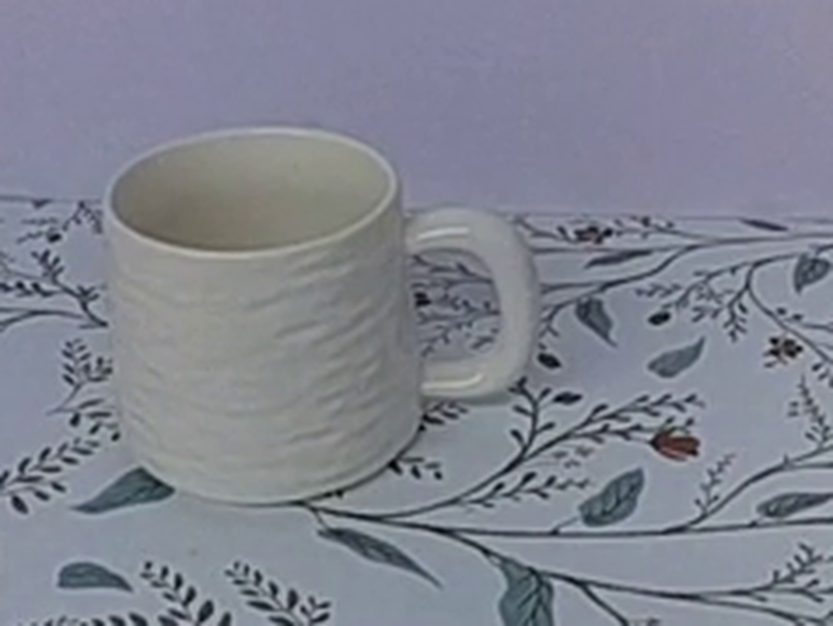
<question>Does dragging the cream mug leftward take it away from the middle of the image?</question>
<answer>Yes.</answer>
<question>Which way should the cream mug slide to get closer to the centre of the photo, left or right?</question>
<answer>Right.</answer>
